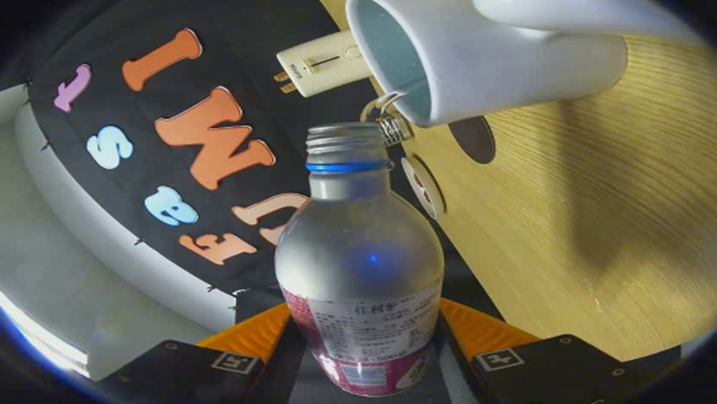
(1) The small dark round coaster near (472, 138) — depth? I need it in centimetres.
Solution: 31.5
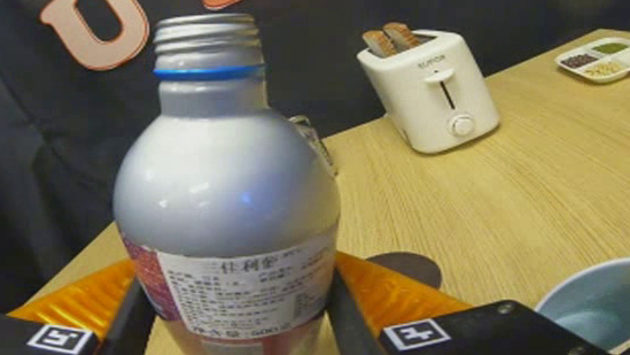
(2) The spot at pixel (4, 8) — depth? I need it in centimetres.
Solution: 68.3
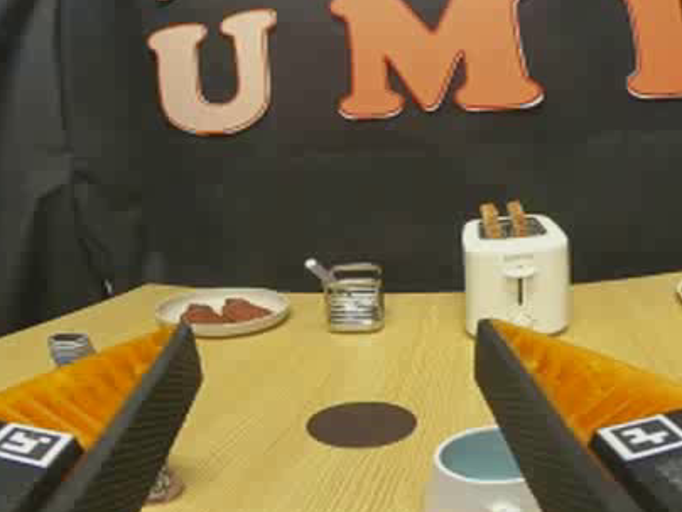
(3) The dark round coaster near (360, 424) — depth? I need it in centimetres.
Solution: 51.6
